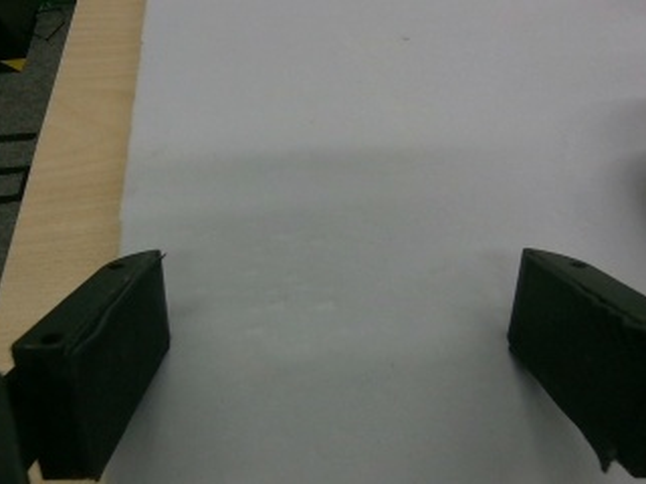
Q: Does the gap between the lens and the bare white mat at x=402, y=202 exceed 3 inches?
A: yes
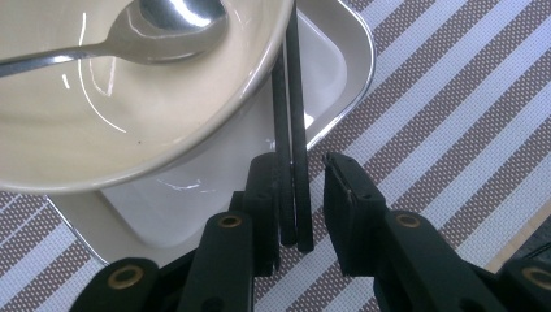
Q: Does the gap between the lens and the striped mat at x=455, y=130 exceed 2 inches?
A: yes
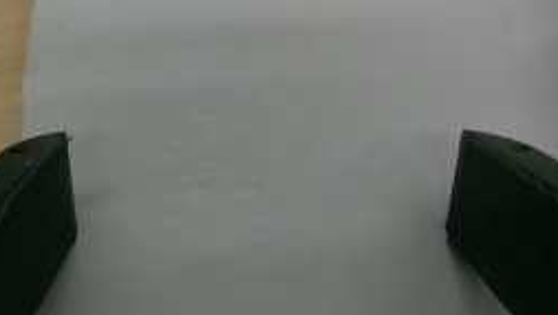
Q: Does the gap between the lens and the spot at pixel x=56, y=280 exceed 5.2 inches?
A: no
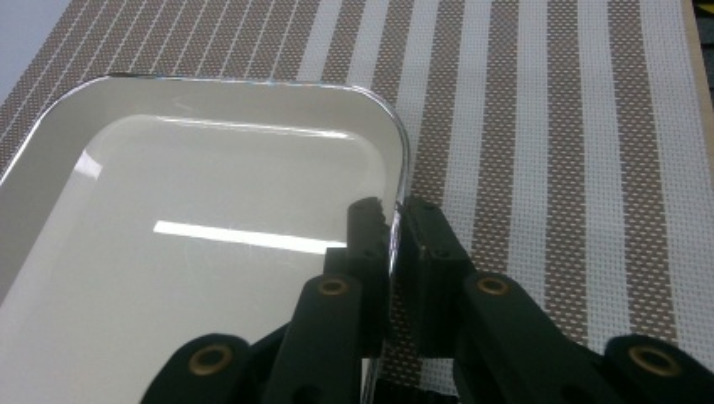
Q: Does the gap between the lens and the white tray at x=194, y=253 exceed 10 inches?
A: no
